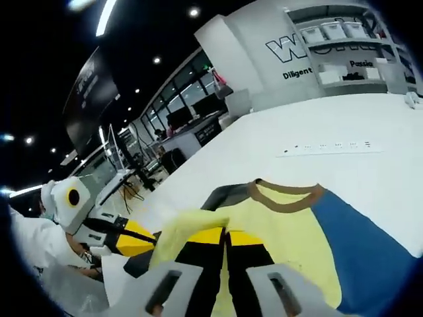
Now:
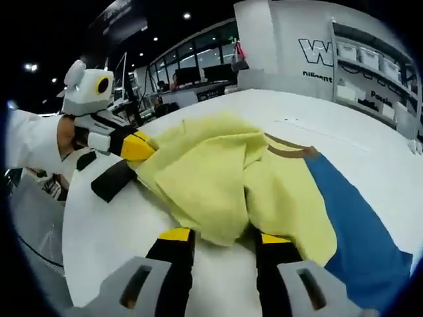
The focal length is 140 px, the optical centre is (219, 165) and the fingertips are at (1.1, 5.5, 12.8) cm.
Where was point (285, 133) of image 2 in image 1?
[288, 174]
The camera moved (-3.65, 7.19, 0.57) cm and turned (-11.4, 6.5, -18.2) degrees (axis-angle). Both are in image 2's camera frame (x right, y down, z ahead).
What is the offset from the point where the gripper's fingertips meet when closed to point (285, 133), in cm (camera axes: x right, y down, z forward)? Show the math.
Same point in image 1: (288, 174)
Lens distortion: too large to triangulate
Depth ≈ 27.0 cm
Right of the camera ≈ 14.1 cm
Down from the camera ≈ -6.8 cm
From the fingertips = (right, down, depth) - fingertips = (14.1, -6.8, 27.0) - (1.1, 5.5, 12.8) = (13.0, -12.3, 14.2) cm
Between the fingers? no
